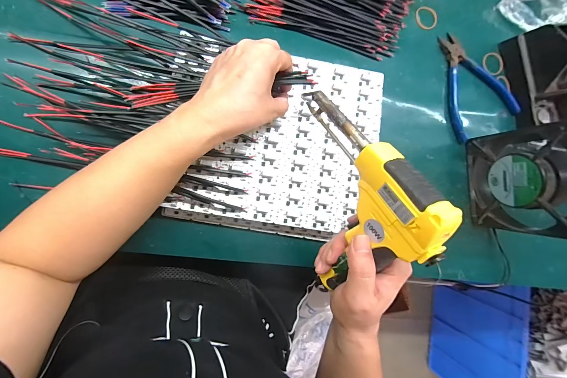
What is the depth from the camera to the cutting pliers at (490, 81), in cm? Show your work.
Edge pixels: (447, 34), (464, 144)
True span across the line of sight ~ 15.7 cm
Apparent span = sqrt((464 - 447)**2 + (144 - 34)**2) = 111 px
Focal length ~ 270 px
Distance = focal length * true span / apparent span = 270 * 15.7 / 111 = 38.2 cm
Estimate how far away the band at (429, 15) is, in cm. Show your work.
Edge pixels: (426, 6), (426, 30)
True span across the line of sight ~ 3.5 cm
Apparent span = 30 - 6 = 24 px
Distance = focal length * true span / apparent span = 270 * 3.5 / 24 = 39.4 cm
